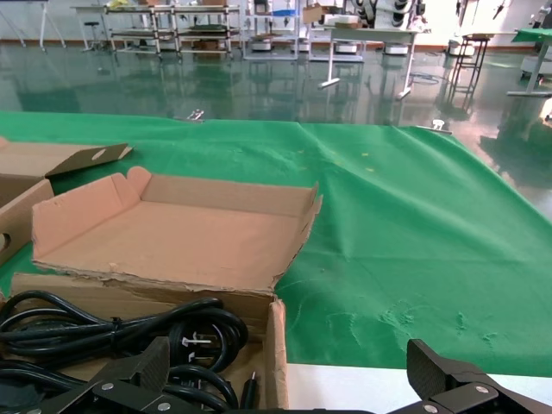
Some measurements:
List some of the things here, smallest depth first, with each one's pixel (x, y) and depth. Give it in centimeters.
- white folding table: [309, 386]; 23.2 cm
- black power cable: [65, 335]; 24.3 cm
- open cardboard box: [142, 242]; 34.0 cm
- green tablecloth: [412, 235]; 38.5 cm
- open cardboard box: [25, 167]; 44.8 cm
- open cardboard box: [355, 25]; 281.6 cm
- white folding table: [337, 34]; 294.9 cm
- open cardboard box: [313, 13]; 315.2 cm
- metal stool: [461, 58]; 403.5 cm
- metal shelf rack: [353, 58]; 438.4 cm
- metal shelf rack: [250, 18]; 471.9 cm
- metal shelf rack: [223, 32]; 473.5 cm
- metal shelf rack: [153, 33]; 485.1 cm
- metal stool: [94, 45]; 518.6 cm

